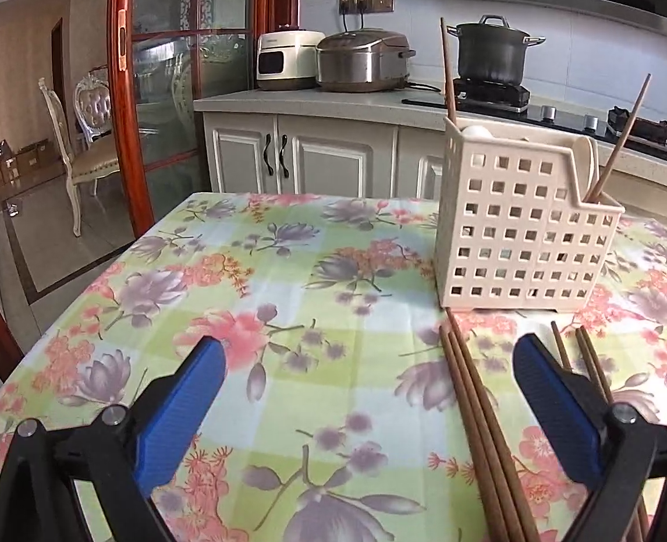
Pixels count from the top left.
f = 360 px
**Question:** Of the surface at (412, 73) and the surface at (290, 315), which has the smaller depth?
**Answer:** surface at (290, 315)

**Question:** Of the surface at (633, 375) and the surface at (381, 10), which has the smaller depth?
**Answer:** surface at (633, 375)

**Question:** Of the surface at (113, 84) and the surface at (499, 341), which has the smaller depth?
**Answer:** surface at (499, 341)

**Question:** How much distance separates the camera from the surface at (157, 310) (centimeters)? Number only.
**Answer:** 29.7

